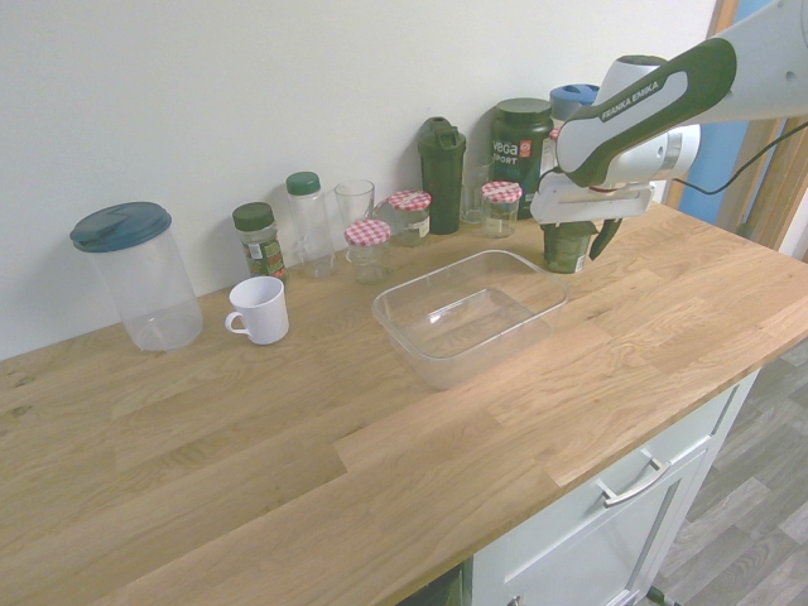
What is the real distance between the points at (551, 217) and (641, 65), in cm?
24.6
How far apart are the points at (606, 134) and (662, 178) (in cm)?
13.4
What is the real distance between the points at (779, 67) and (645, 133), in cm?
12.3
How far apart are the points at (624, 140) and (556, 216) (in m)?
0.260
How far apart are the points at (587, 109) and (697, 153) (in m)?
0.150
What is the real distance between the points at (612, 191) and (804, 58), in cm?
37.4
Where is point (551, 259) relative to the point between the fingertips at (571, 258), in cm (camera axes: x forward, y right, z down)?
-2.1, -4.3, 0.4
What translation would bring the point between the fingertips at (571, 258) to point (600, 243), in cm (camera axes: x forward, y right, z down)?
-2.6, 4.2, -2.4
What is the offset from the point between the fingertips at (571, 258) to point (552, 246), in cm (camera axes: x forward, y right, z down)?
-4.2, -4.7, -1.6
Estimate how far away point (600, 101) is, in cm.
68.7
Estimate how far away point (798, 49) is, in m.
0.396
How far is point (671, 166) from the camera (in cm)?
61.9
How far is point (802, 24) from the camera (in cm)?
38.9
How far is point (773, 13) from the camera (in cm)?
41.3
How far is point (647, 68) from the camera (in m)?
0.630
